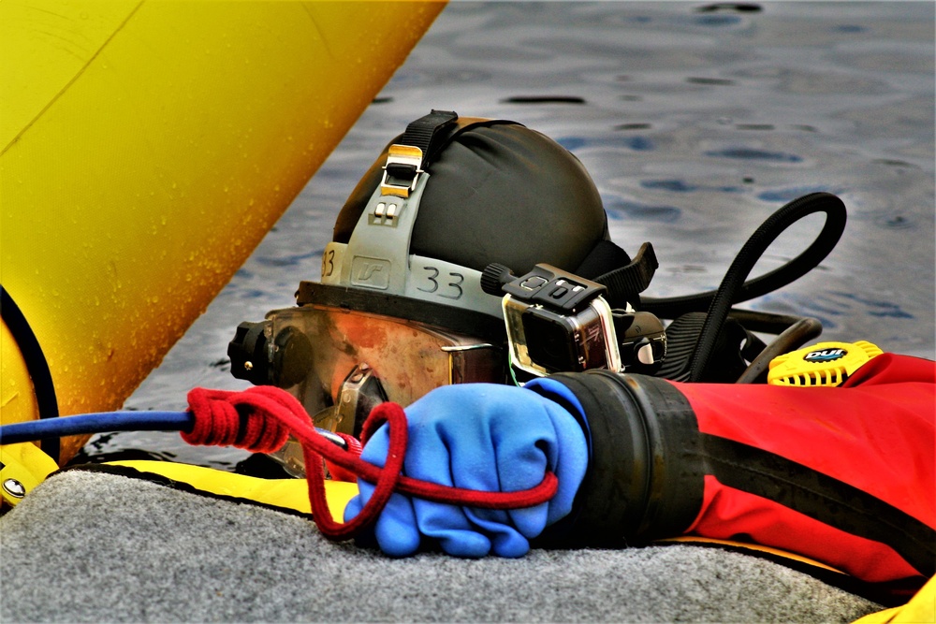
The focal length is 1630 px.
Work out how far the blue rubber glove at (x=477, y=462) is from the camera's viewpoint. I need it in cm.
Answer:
117 cm
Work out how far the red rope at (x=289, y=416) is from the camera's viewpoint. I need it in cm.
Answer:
121 cm
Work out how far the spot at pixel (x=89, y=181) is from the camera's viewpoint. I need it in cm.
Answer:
152 cm
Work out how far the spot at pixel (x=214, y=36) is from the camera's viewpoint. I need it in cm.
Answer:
168 cm
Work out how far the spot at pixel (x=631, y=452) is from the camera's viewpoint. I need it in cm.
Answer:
119 cm
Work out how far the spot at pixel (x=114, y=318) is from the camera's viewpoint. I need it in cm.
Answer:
157 cm
